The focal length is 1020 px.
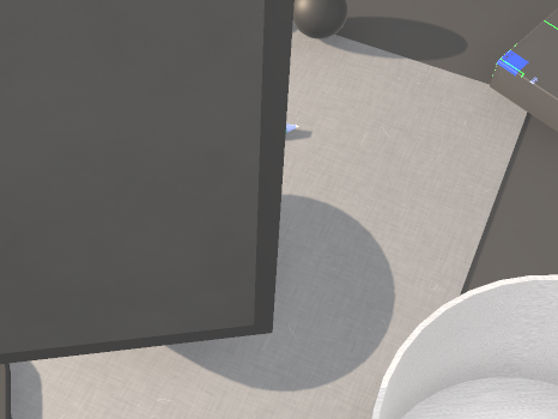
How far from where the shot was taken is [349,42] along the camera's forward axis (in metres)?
0.777

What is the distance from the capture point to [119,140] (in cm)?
34.3

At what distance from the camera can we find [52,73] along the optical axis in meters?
0.312

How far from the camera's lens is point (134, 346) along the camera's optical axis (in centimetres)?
46.9

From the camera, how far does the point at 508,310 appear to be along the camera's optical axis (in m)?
0.552

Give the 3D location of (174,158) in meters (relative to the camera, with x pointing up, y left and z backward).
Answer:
(0.018, 0.037, -0.356)

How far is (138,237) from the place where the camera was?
15.50 inches

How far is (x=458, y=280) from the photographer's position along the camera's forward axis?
0.662m

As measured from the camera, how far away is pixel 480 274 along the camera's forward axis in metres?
0.667

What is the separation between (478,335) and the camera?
56.9 cm
